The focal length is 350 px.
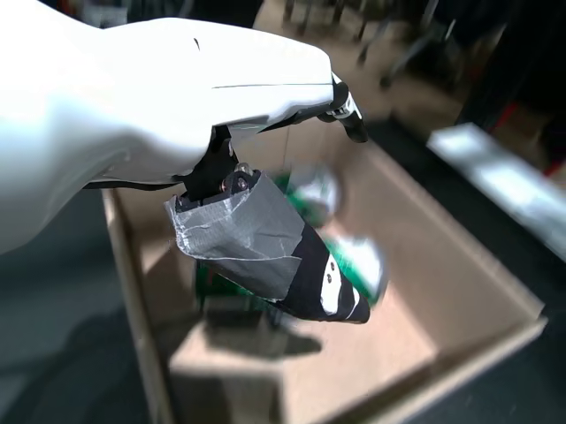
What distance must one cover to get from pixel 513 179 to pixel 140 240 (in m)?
0.448

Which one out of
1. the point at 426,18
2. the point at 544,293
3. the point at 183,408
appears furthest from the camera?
the point at 426,18

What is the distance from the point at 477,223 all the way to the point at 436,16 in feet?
6.325

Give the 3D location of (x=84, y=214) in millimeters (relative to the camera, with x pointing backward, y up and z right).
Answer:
(-318, -1, -188)

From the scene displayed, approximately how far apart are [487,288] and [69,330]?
0.918 ft

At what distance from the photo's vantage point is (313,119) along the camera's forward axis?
0.309 metres

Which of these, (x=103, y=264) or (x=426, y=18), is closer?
(x=103, y=264)

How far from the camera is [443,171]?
1.442 feet

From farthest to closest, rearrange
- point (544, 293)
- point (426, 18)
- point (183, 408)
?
point (426, 18), point (544, 293), point (183, 408)

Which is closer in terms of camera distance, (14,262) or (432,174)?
(14,262)

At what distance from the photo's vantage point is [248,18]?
4.172 ft

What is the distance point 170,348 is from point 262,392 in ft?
0.235

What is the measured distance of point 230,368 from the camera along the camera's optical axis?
0.243m

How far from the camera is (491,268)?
8.43 inches

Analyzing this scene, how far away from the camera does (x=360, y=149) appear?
296 mm

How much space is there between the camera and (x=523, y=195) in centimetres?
42.9

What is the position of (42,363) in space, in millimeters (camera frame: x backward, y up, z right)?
(-225, -98, -161)

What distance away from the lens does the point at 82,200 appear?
1.088ft

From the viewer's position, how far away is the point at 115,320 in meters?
0.251

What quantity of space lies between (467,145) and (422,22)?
1.775 meters

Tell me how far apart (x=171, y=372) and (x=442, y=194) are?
334mm

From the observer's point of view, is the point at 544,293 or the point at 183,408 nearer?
the point at 183,408

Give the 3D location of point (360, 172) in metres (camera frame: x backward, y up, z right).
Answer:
(-0.303, 0.034, 0.060)
